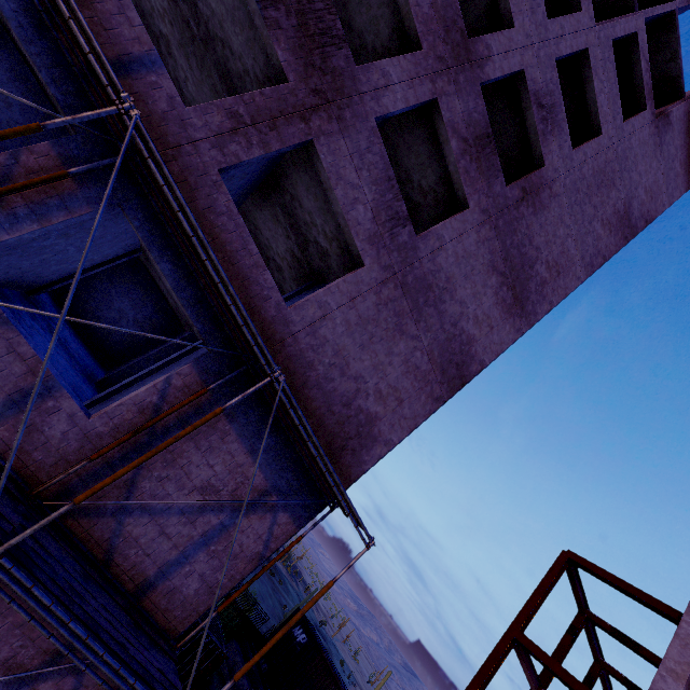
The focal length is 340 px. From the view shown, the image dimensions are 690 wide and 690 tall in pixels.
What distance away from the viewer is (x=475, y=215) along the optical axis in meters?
9.98

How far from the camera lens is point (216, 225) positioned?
21.4 ft

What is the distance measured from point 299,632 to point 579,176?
2780 centimetres

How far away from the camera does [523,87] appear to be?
35.3 feet

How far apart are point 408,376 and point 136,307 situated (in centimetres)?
1372

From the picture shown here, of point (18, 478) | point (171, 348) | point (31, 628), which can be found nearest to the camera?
point (18, 478)

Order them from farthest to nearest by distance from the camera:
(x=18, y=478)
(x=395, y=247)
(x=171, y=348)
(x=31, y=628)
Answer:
(x=171, y=348), (x=395, y=247), (x=31, y=628), (x=18, y=478)

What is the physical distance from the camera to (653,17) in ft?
49.8

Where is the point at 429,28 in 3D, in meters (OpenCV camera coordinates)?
(2.12, -7.92, 8.63)

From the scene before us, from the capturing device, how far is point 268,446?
7395 mm

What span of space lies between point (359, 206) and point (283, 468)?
20.3 feet

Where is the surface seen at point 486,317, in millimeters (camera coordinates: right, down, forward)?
(4337, -841, 10555)

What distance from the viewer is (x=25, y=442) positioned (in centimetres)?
539

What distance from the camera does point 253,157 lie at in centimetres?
677

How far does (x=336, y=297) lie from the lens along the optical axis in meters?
7.93

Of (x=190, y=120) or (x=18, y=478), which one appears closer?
(x=18, y=478)

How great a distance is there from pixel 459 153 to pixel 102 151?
27.4 ft

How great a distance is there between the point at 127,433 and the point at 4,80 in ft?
41.4

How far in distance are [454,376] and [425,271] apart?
3.20m

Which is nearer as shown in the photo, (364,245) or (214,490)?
(214,490)

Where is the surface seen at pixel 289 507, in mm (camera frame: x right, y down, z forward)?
(-1247, 3645, 7750)

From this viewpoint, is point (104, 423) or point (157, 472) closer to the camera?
point (104, 423)

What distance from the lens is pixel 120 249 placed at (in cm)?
1142
